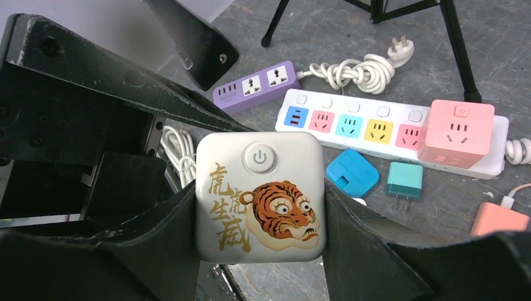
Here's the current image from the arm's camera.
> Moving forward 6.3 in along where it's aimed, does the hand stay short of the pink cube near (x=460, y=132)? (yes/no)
No.
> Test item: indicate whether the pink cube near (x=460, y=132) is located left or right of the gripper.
Right.
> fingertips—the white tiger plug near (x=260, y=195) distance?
Approx. 39 mm.
